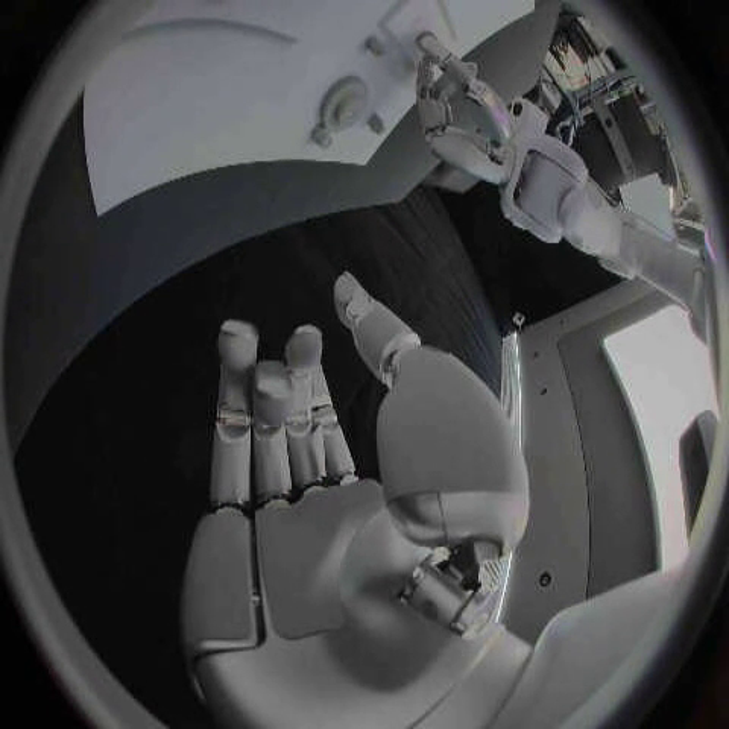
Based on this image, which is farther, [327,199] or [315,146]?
[327,199]

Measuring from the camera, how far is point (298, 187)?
0.257m

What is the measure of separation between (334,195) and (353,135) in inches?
5.45

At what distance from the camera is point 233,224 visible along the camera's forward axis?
8.48 inches

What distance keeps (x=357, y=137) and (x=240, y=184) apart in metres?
0.178

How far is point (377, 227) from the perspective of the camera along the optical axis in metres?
1.179

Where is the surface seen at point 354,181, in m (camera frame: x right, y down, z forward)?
(-0.009, -0.297, 0.354)

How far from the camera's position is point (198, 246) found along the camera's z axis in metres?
0.191

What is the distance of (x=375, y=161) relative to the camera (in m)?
0.333

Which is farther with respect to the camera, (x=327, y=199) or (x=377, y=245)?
(x=377, y=245)

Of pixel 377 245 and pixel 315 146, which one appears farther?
pixel 377 245

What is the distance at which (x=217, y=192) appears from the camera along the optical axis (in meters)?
0.155

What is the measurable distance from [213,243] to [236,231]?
1.42 inches

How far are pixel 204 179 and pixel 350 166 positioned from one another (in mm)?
254

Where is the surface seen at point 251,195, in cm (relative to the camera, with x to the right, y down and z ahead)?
(-13.5, -16.8, 20.0)

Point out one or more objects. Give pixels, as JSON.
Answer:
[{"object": "board", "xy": [211, 91]}]

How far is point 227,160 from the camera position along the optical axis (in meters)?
0.130

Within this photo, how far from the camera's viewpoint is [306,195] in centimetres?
28.7
